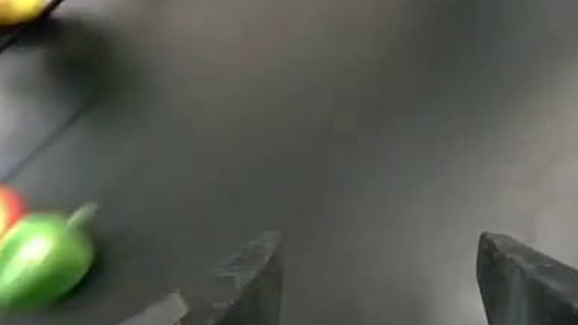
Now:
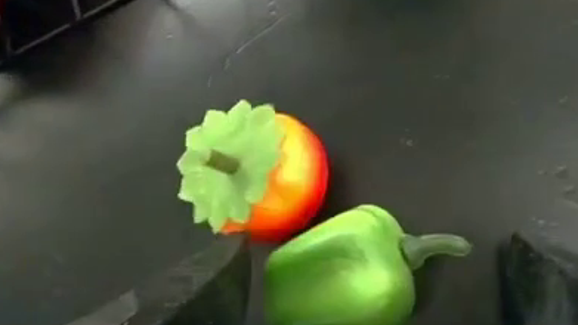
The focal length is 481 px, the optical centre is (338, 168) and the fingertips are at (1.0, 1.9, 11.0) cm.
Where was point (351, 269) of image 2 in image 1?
[20, 248]
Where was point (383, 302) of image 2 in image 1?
[42, 257]
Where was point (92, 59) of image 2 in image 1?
out of view
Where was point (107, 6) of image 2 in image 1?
out of view
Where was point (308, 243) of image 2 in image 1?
out of view
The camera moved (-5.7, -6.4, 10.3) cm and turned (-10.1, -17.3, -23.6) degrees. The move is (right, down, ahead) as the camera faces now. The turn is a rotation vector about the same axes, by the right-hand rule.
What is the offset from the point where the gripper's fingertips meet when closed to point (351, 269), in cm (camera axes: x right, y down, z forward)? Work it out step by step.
In image 1: (20, 248)
Lens distortion: small
Without the rotation = (20, 248) rotated by (10.1, 17.3, 23.6) degrees = (206, 70)
Disparity in y = 70 − 269 = -199 px
Pixels from centre = 70 − 168 = -98 px
Depth = (focal length × move down − pixels from centre × move ahead) / disparity = (481 × (-6.4) − (-98) × 10.3) / (-199) = (-3078.4 − (-1009.4)) / (-199) = -2069 / (-199) = 10.4 cm
Right of the camera = (x − centre x) × depth / focal length = (351 − 338) × 10.4 / 481 = 0.3 cm
Down from the camera = (y − centre y) × depth / focal length = (269 − 168) × 10.4 / 481 = 2.2 cm
Offset = (right, down, depth) − fingertips = (0.3, 2.2, 10.4) − (1.0, 1.9, 11.0) = (-0.7, 0.3, -0.6) cm
Between the fingers? yes
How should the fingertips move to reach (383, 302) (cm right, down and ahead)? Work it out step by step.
In image 1: (42, 257)
Lens distortion: small
Without the rotation = (42, 257) rotated by (10.1, 17.3, 23.6) degrees = (219, 84)
Disparity in y = 84 − 302 = -218 px
Pixels from centre = 84 − 168 = -84 px
Depth = (focal length × move down − pixels from centre × move ahead) / disparity = (481 × (-6.4) − (-84) × 10.3) / (-218) = (-3078.4 − (-865.2)) / (-218) = -2213.2 / (-218) = 10.2 cm
Right of the camera = (x − centre x) × depth / focal length = (383 − 338) × 10.2 / 481 = 1.0 cm
Down from the camera = (y − centre y) × depth / focal length = (302 − 168) × 10.2 / 481 = 2.8 cm
Offset = (right, down, depth) − fingertips = (1.0, 2.8, 10.2) − (1.0, 1.9, 11.0) = (0.0, 0.9, -0.8) cm
Between the fingers? yes
